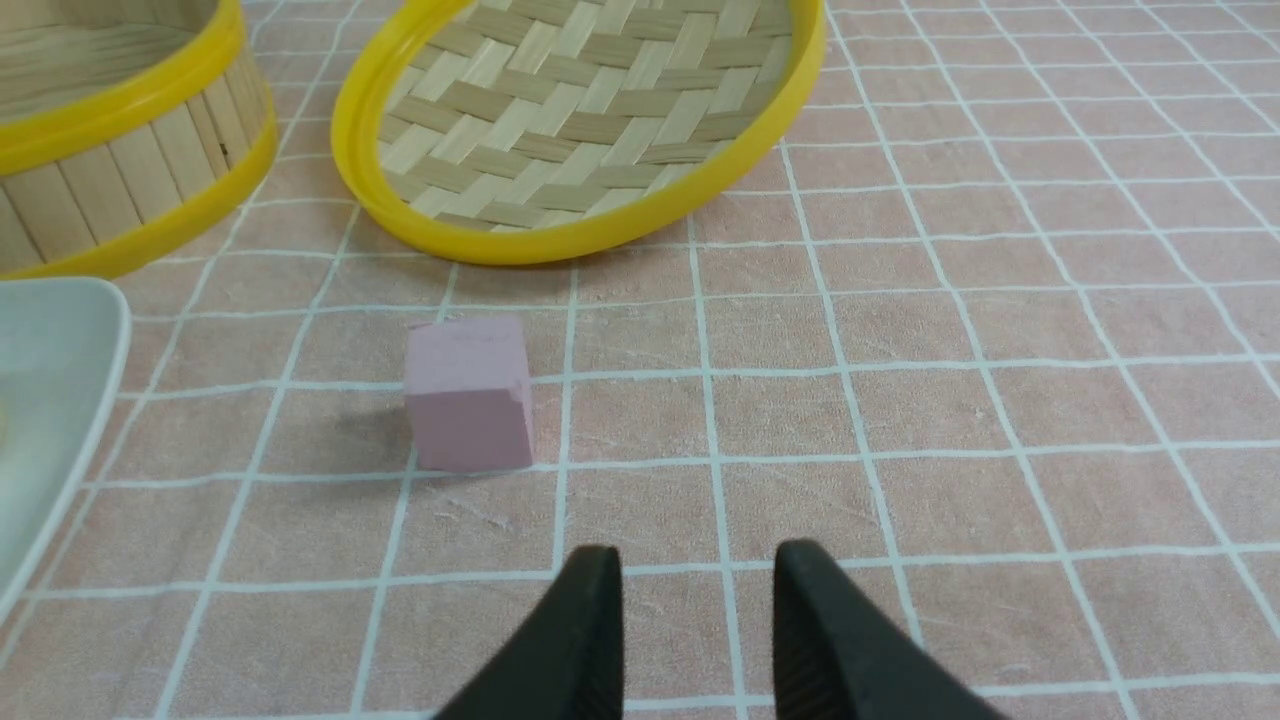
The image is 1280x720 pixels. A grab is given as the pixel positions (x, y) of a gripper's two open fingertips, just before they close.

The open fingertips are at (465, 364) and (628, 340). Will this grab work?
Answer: No

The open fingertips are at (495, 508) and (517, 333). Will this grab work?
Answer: Yes

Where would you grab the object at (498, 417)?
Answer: [[387, 424], [564, 406]]

